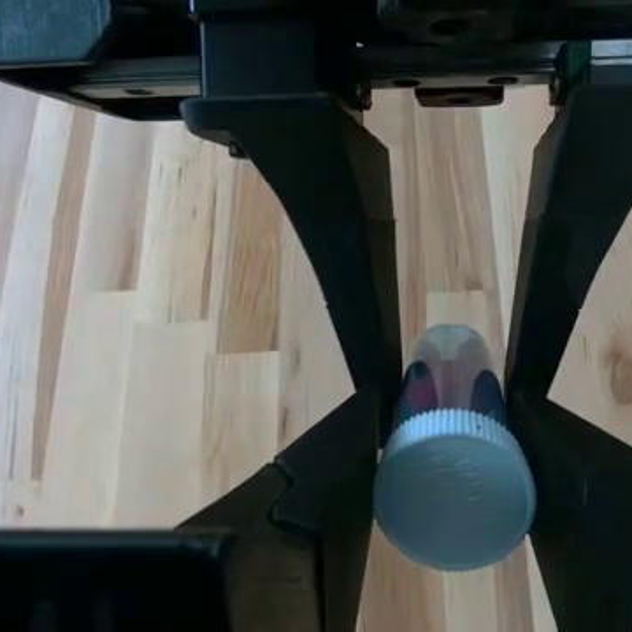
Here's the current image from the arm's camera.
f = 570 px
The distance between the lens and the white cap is 8.7 cm.
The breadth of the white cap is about 2.4 cm.
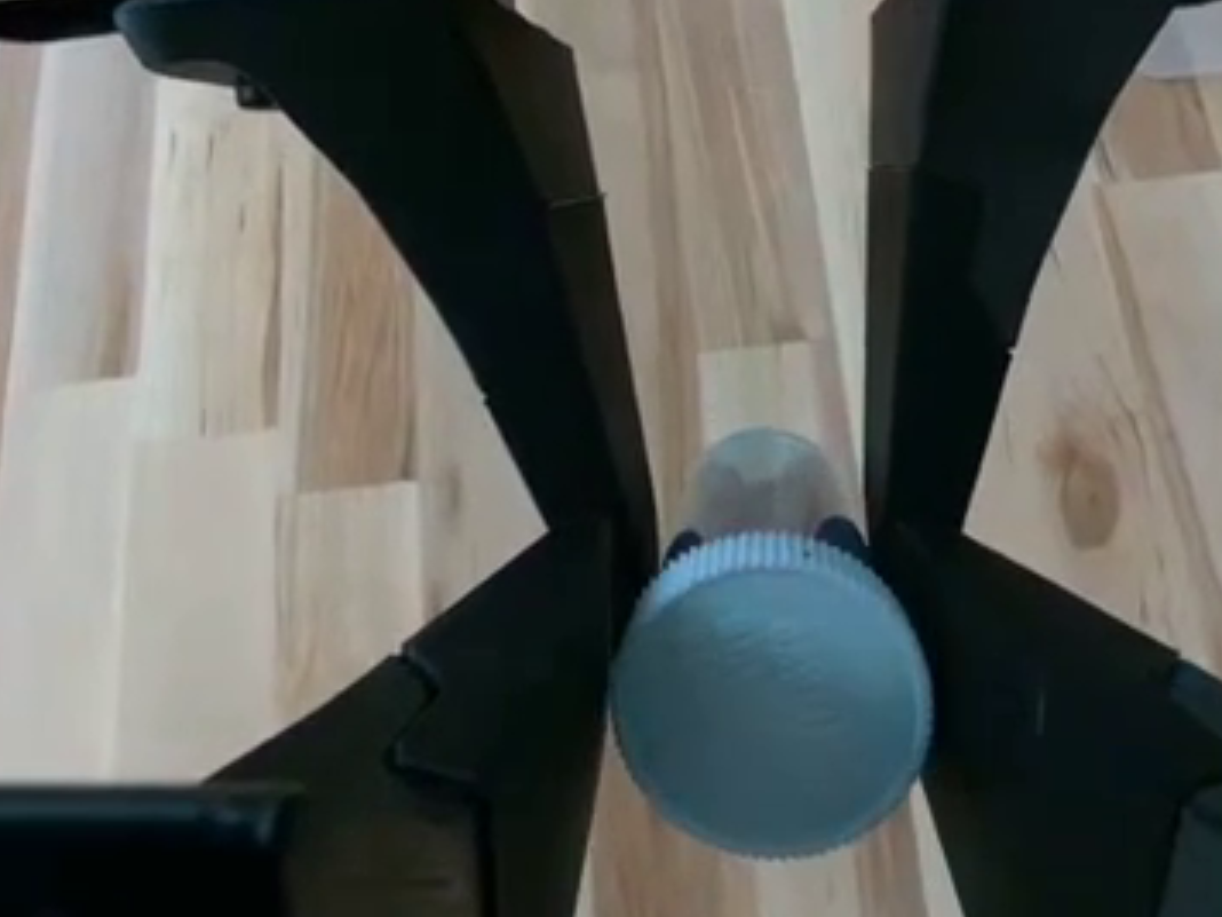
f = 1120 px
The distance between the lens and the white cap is 8.9 cm.
